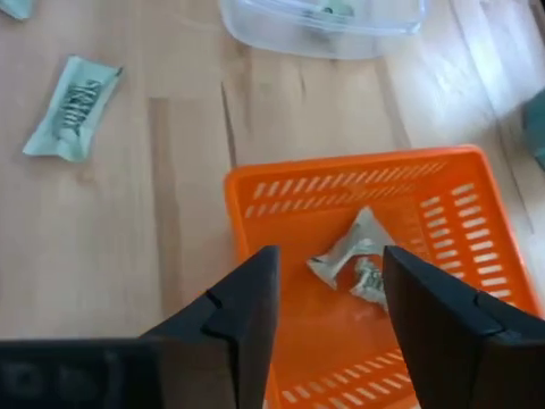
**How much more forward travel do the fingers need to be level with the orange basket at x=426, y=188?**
13.2 cm

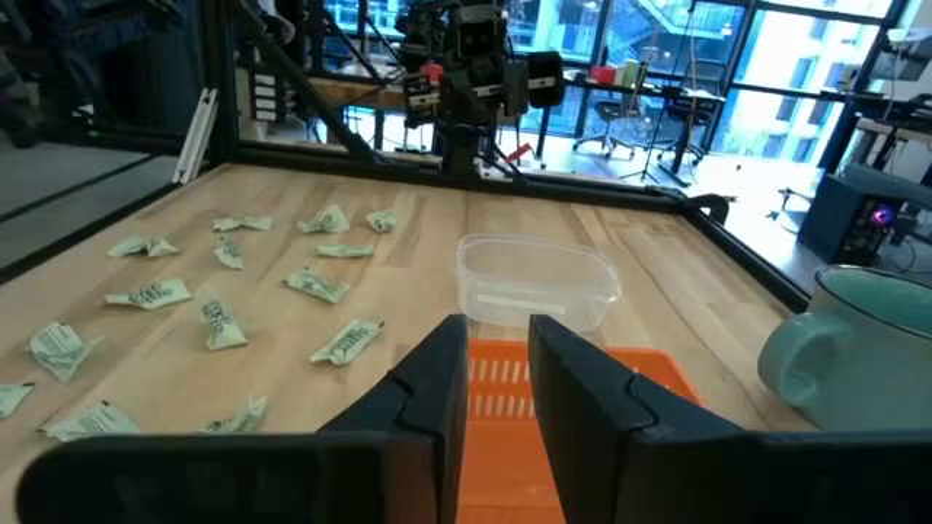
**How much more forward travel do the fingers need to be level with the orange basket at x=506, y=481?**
10.7 cm

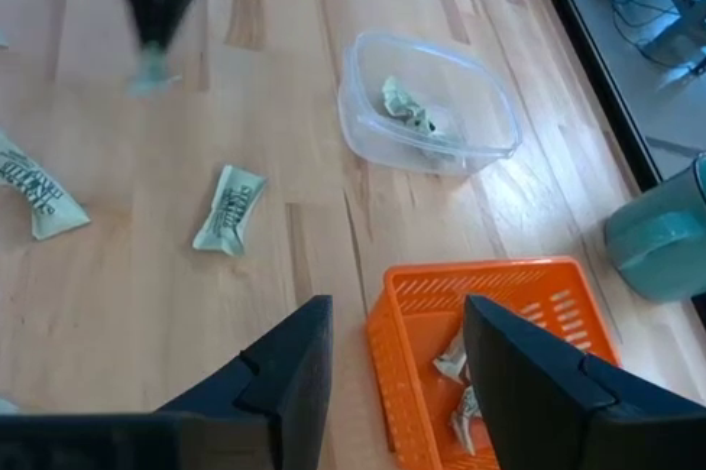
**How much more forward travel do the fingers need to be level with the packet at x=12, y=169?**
12.1 cm

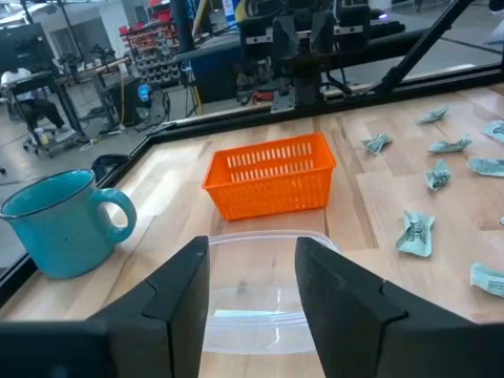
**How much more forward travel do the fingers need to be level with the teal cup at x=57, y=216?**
22.5 cm

